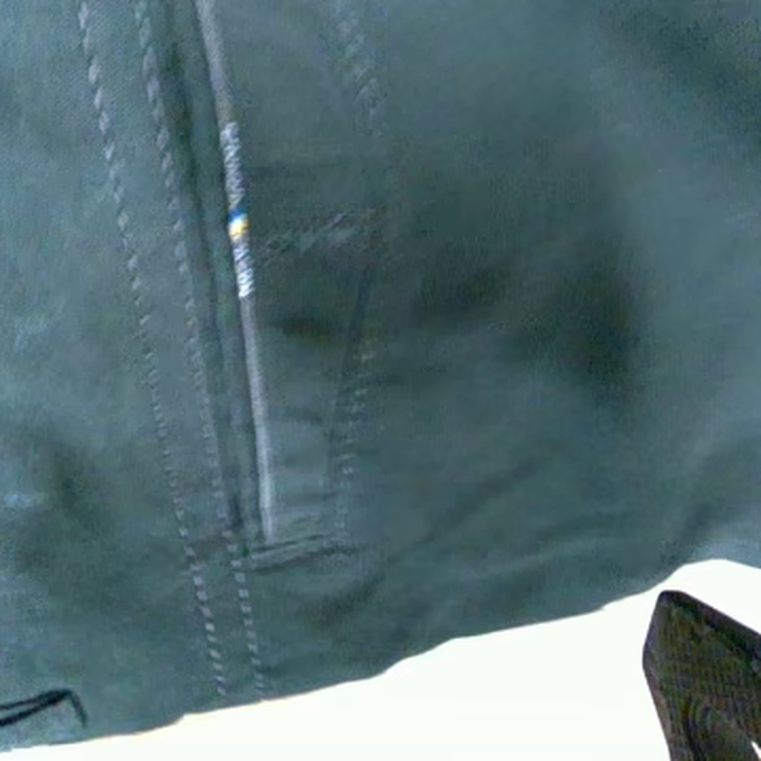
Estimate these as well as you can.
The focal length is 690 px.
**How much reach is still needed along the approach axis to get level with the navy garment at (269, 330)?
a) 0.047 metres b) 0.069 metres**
a)

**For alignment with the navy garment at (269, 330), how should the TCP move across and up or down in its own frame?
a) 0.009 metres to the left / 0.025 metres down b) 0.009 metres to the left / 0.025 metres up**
b)

